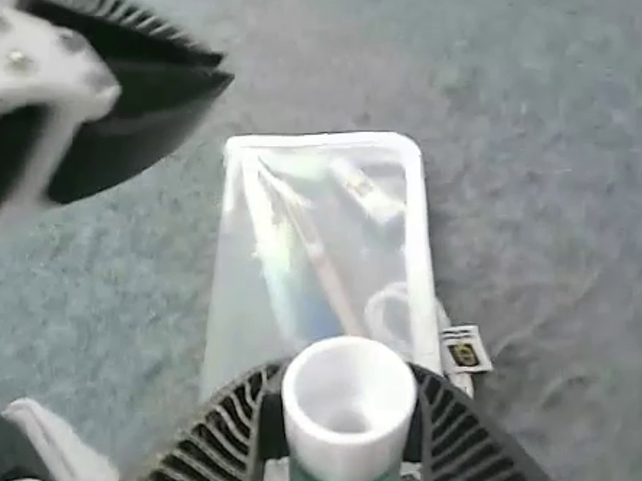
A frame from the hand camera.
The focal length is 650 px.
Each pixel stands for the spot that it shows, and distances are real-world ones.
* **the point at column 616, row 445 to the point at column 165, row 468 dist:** 313 millimeters
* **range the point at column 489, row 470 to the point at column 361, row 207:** 348 millimeters
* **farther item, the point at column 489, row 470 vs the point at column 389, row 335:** the point at column 389, row 335
